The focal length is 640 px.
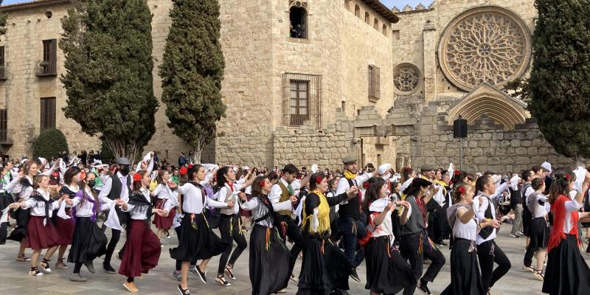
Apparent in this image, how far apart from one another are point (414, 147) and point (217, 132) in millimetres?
8528

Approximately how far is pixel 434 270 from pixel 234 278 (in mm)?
3145

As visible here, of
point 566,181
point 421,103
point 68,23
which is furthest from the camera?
point 421,103

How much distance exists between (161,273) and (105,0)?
53.9 feet

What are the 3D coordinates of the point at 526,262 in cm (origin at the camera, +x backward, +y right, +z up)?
(-1042, 377, -188)

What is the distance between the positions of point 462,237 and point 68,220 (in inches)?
256

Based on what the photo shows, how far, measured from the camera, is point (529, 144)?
73.4 feet

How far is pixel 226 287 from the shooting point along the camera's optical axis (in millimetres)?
9273

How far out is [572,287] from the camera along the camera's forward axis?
6.96m

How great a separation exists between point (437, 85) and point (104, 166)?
27.5 m

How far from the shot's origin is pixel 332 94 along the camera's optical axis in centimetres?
2819

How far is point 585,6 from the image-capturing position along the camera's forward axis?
20.4 meters

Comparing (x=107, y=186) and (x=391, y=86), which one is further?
(x=391, y=86)

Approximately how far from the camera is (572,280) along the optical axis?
698 cm

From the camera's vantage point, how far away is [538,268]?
9773 millimetres

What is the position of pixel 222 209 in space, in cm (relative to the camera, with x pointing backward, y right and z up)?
(-965, -109, -93)

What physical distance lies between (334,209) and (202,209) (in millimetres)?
3965

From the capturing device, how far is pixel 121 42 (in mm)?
24375

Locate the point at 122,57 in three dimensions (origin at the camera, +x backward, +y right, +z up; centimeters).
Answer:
(-2445, -656, 342)

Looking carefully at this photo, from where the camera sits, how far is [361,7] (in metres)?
32.4

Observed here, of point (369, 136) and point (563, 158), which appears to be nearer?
point (563, 158)

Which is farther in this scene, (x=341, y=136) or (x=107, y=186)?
(x=341, y=136)

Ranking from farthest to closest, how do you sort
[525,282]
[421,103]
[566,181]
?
[421,103]
[525,282]
[566,181]
